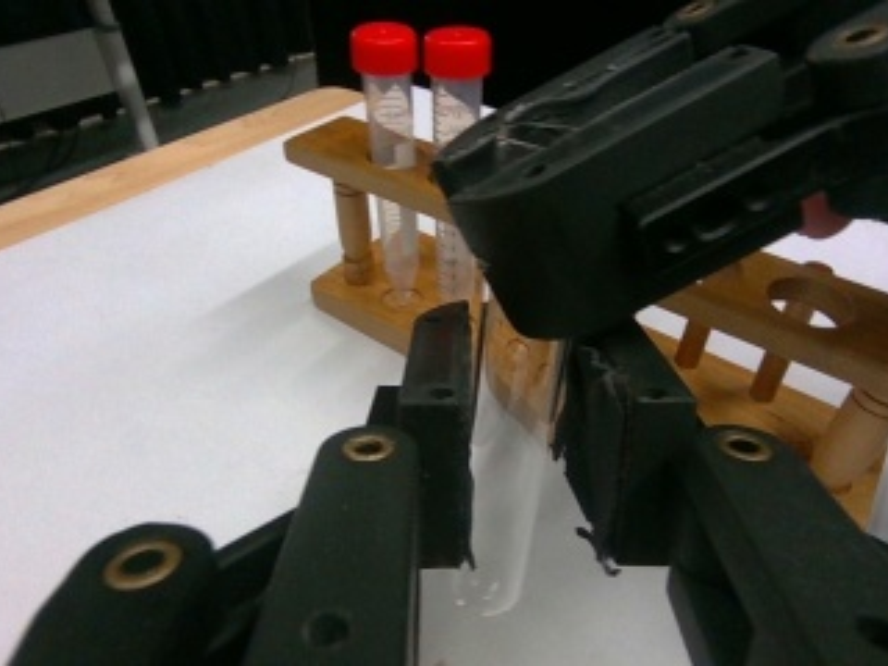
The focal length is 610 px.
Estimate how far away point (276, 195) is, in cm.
37.9
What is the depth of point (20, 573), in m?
0.193
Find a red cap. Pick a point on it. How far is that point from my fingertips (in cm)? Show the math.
Where the fingertips would meet: pixel (514, 374), depth ~ 11.4 cm
Red cap: pixel (384, 43), depth ~ 19.0 cm
Ahead = object depth - fingertip depth = 19.0 - 11.4 = 7.6 cm
Right of the fingertips ~ -3.5 cm
Down from the fingertips ~ -10.0 cm
Total distance = sqrt(ahead**2 + right**2 + down**2) = sqrt(7.6**2 + (-3.5)**2 + (-10.0)**2) = 13.0 cm
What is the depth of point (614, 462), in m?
0.077
